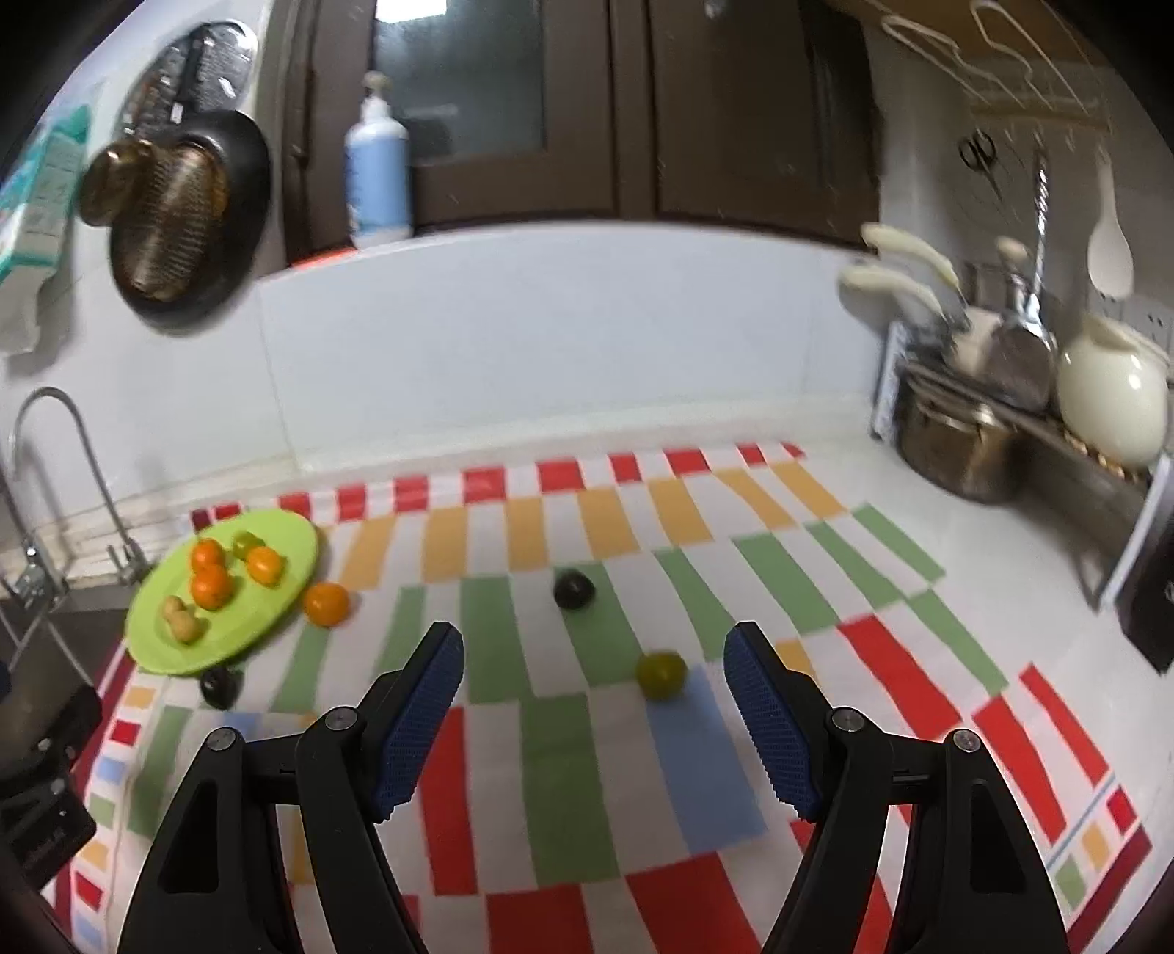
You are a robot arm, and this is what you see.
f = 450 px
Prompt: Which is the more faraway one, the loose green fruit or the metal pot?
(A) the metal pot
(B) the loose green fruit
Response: A

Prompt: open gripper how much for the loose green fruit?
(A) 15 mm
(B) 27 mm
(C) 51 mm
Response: B

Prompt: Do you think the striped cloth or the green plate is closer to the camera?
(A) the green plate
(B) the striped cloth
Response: B

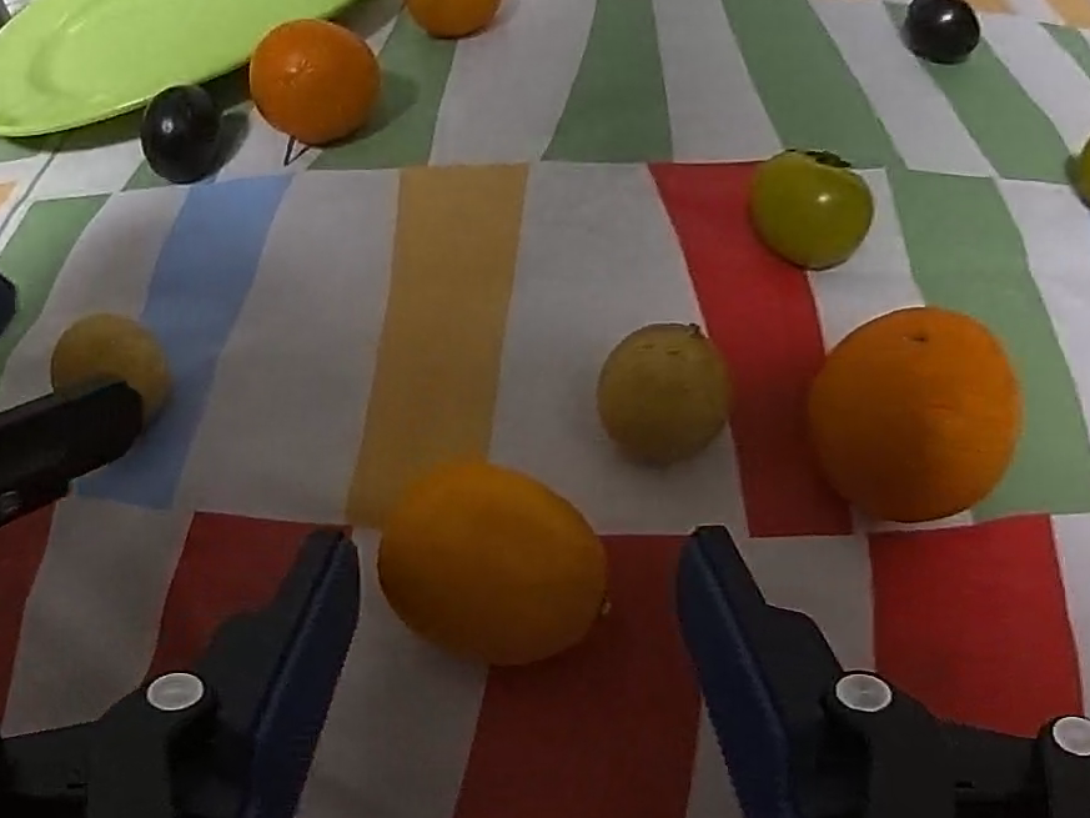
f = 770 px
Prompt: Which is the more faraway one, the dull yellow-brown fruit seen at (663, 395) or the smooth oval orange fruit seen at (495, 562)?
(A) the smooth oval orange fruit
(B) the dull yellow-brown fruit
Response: B

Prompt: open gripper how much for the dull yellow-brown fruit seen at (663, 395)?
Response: 25 mm

